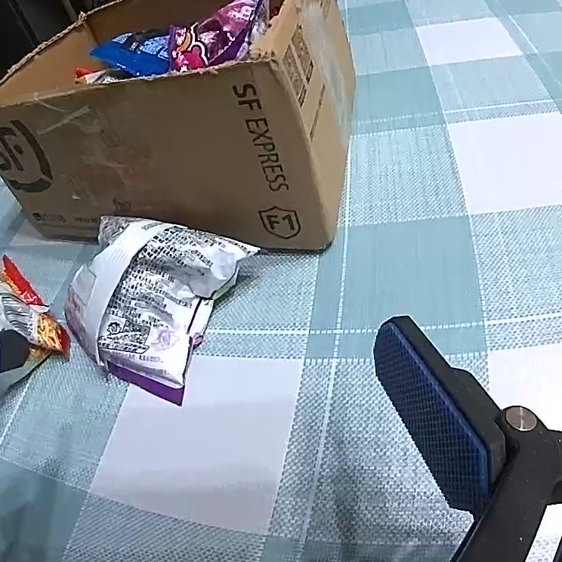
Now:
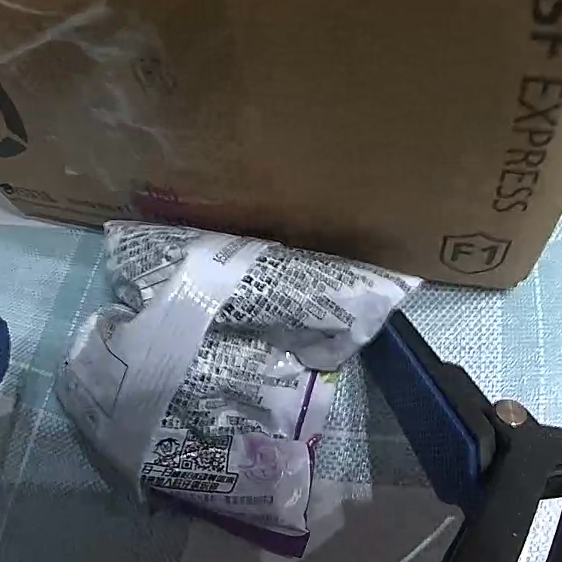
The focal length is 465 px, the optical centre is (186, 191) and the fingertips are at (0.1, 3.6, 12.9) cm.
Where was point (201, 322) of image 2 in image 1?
[128, 256]
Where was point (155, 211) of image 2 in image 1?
[119, 214]
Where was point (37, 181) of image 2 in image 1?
[56, 208]
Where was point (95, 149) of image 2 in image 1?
[87, 181]
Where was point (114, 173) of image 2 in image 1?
[97, 195]
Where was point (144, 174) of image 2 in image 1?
[112, 194]
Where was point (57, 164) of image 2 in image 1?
[68, 193]
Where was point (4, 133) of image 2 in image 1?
[39, 176]
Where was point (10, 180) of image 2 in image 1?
[39, 209]
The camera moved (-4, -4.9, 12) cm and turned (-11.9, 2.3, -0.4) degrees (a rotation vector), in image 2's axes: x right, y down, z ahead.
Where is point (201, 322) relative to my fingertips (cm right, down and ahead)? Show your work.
Same point in image 1: (128, 256)
Lens distortion: small
Without the rotation = (128, 256) rotated by (11.9, -2.3, 0.4) degrees = (109, 159)
Parallax in y = 159 - 322 = -163 px
Pixels from centre = 159 - 191 = -32 px
Depth = (focal length * move down - pixels from centre * move ahead) / parallax = (465 * (-4.9) - (-32) * 12) / (-163) = (-2278.5 - (-384)) / (-163) = -1894.5 / (-163) = 11.6 cm
Right of the camera = (x - centre x) * depth / focal length = (201 - 186) * 11.6 / 465 = 0.4 cm
Down from the camera = (y - centre y) * depth / focal length = (322 - 191) * 11.6 / 465 = 3.3 cm
From the fingertips = (right, down, depth) - fingertips = (0.4, 3.3, 11.6) - (0.1, 3.6, 12.9) = (0.3, -0.3, -1.3) cm
Between the fingers? yes
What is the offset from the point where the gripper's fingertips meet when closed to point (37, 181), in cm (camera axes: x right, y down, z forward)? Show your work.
Same point in image 1: (56, 208)
Lens distortion: small
Without the rotation = (56, 208) rotated by (11.9, -2.3, 0.4) degrees = (34, 109)
Parallax in y = 109 - 181 = -72 px
Pixels from centre = 109 - 191 = -82 px
Depth = (focal length * move down - pixels from centre * move ahead) / parallax = (465 * (-4.9) - (-82) * 12) / (-72) = (-2278.5 - (-984)) / (-72) = -1294.5 / (-72) = 18.0 cm
Right of the camera ~ -6.0 cm
Down from the camera ~ -0.4 cm
From the fingertips = (right, down, depth) - fingertips = (-6.0, -0.4, 18.0) - (0.1, 3.6, 12.9) = (-6.1, -4.0, 5.1) cm
Between the fingers? no
